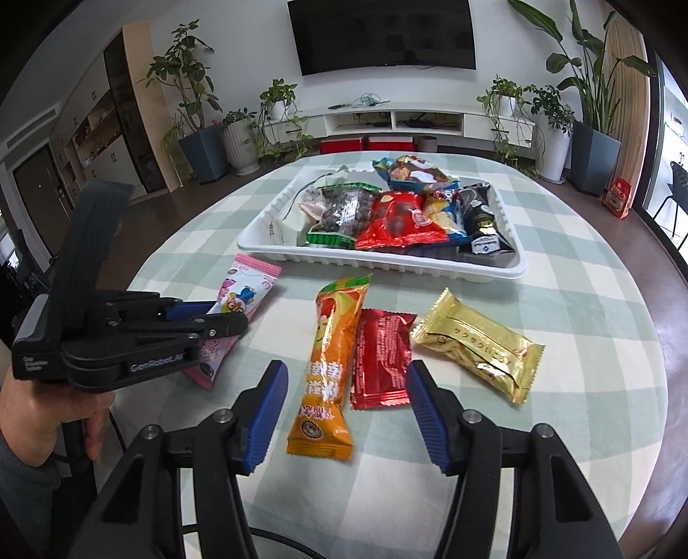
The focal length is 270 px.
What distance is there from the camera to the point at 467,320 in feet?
0.531

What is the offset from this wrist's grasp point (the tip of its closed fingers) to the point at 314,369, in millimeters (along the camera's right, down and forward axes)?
(-17, 3, 10)

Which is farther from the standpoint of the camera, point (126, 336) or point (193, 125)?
point (193, 125)

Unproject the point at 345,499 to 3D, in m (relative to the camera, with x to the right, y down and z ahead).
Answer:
(0.000, 0.111, 0.114)

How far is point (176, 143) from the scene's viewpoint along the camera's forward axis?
1.932 m

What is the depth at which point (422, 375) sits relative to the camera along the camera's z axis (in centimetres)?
9.4

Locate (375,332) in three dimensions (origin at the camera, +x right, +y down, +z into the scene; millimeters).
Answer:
(20, 23, 170)

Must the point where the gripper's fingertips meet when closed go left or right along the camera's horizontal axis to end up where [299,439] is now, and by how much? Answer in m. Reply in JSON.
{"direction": "left", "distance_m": 0.027}

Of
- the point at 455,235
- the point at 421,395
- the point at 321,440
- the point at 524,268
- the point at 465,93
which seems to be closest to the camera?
the point at 421,395

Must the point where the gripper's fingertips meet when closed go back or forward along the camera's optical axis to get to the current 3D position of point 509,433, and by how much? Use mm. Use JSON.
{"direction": "back", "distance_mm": 68}

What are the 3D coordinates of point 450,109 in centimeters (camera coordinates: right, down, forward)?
(73.2, -131.0, 137.7)

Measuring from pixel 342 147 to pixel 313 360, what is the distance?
2.070 meters

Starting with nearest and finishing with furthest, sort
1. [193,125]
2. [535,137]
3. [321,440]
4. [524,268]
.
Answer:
[321,440]
[524,268]
[535,137]
[193,125]

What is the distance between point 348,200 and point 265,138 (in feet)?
6.636

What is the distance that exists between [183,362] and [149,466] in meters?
0.087

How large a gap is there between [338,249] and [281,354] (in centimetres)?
9.6

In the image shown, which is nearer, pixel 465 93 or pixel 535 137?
pixel 535 137

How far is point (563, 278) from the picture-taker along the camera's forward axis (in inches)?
7.68

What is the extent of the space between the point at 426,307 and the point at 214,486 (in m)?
0.184

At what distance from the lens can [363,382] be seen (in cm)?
15.4

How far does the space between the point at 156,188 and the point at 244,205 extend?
3.051 m

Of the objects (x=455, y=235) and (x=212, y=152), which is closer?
(x=455, y=235)

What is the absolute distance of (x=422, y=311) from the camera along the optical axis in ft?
0.644

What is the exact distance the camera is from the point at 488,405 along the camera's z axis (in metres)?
0.138

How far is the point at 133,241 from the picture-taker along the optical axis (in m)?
1.639

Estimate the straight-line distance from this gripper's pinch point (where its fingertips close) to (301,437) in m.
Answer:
0.049

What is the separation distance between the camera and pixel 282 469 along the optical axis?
12.9 centimetres
